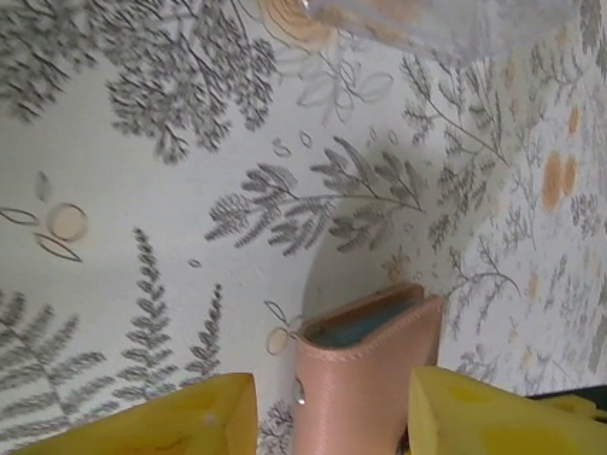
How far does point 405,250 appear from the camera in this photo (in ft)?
0.696

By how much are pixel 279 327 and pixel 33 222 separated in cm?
7.8

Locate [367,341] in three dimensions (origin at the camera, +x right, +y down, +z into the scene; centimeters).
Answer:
(1.9, 3.3, 16.3)

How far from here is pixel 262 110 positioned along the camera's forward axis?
0.471 ft

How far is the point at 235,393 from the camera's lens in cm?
8.3

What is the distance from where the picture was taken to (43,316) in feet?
0.354

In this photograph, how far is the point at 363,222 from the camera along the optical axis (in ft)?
0.612

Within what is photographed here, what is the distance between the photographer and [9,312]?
0.103 meters

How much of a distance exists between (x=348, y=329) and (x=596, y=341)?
445mm

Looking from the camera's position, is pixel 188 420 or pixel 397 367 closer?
pixel 188 420

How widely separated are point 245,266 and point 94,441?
0.078 meters

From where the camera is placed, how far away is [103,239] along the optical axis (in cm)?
11.5

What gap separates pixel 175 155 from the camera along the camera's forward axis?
4.91 inches

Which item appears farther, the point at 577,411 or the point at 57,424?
the point at 577,411

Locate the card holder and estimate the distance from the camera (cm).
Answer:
(354,421), 16.4 cm

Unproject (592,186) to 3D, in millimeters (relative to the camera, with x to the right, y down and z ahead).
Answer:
(232, -32, 433)

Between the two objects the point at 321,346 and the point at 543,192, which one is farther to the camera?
the point at 543,192
